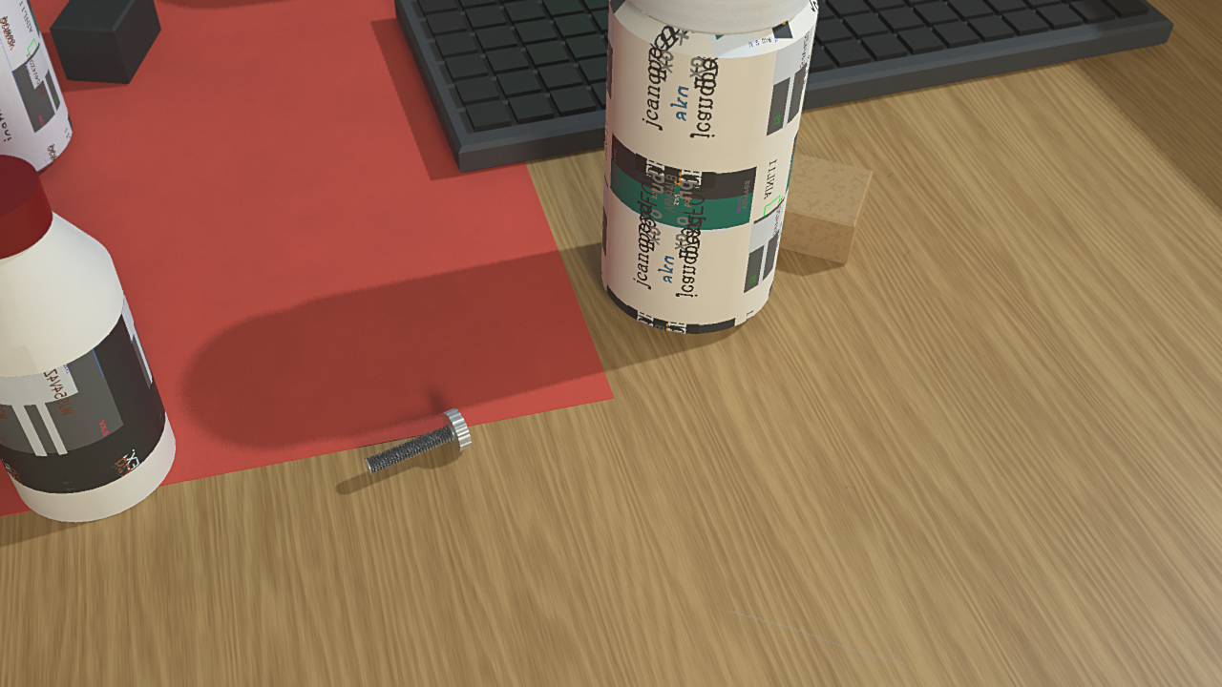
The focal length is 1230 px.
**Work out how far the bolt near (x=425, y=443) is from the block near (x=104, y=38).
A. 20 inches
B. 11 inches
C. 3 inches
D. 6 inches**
B

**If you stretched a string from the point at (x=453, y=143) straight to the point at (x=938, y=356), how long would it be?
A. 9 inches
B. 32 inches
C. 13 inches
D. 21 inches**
A

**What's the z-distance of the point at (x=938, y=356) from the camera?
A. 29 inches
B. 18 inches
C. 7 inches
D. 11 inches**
B

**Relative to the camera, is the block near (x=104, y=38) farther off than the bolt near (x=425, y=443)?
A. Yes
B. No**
A

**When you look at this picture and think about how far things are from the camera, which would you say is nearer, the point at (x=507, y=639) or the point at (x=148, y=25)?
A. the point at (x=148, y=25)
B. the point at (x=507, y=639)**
B

